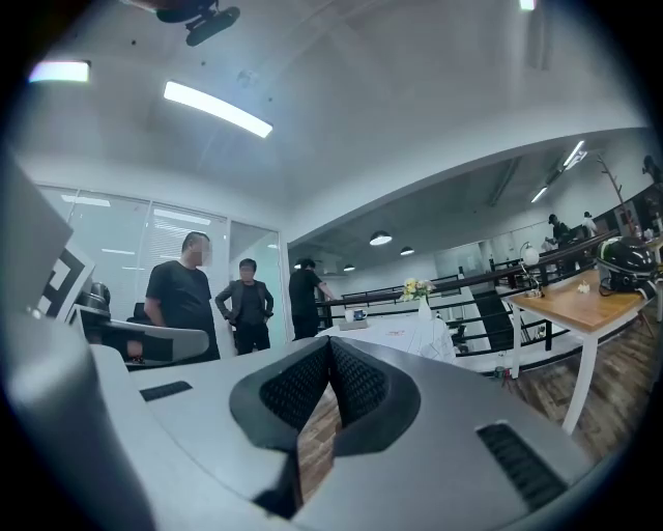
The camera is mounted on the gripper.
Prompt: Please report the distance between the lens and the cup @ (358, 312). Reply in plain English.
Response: Maybe 1.30 meters.

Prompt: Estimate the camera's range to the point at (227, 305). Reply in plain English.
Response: Its depth is about 1.69 meters.

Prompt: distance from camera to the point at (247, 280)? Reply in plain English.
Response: Estimated at 1.66 meters.

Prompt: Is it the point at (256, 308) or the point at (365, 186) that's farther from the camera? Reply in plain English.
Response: My answer is the point at (365, 186).

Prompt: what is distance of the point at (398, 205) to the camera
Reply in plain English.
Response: About 4.24 meters from the camera.

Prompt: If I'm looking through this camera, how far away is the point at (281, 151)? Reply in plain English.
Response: I'd estimate 2.16 meters.

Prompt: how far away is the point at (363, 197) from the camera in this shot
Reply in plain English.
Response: Depth: 1.96 meters.

